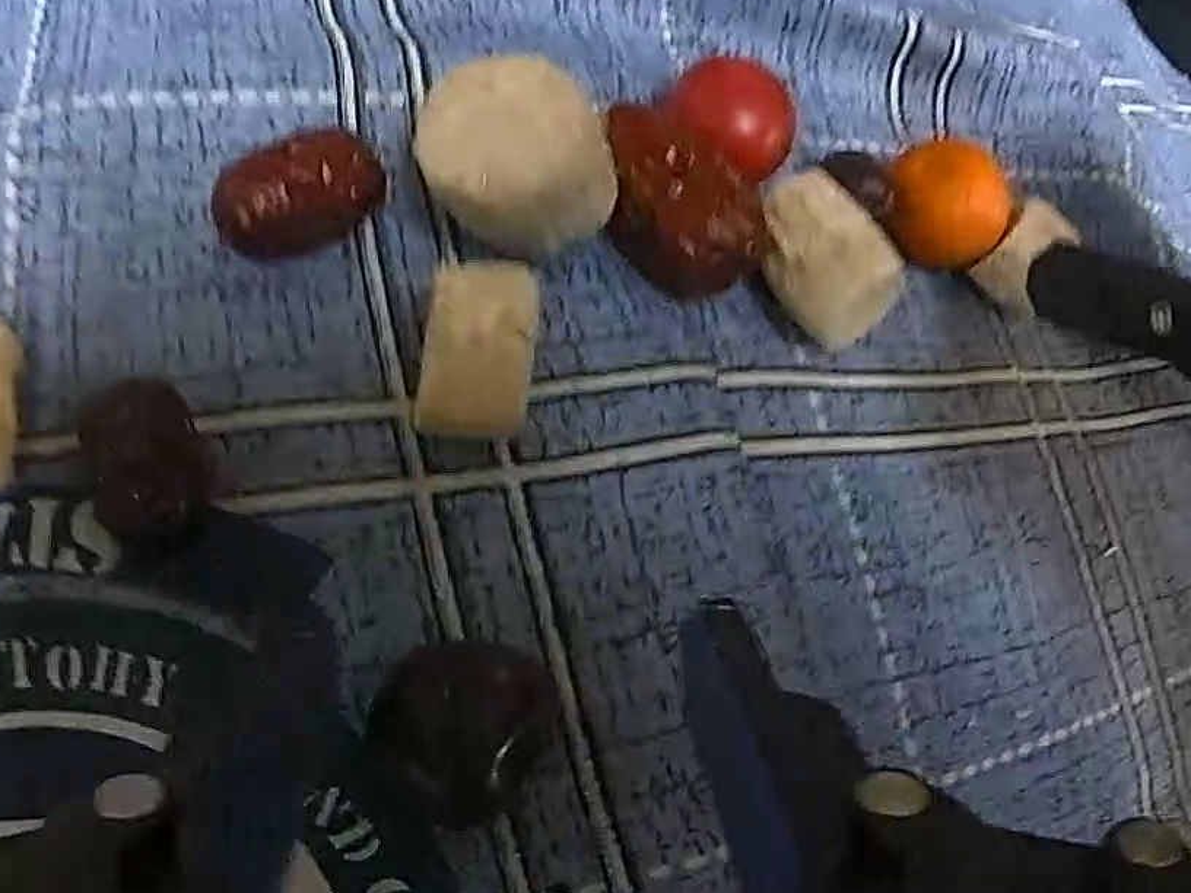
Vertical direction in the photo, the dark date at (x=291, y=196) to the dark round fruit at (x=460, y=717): down.
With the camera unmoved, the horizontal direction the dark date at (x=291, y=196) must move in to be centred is right.
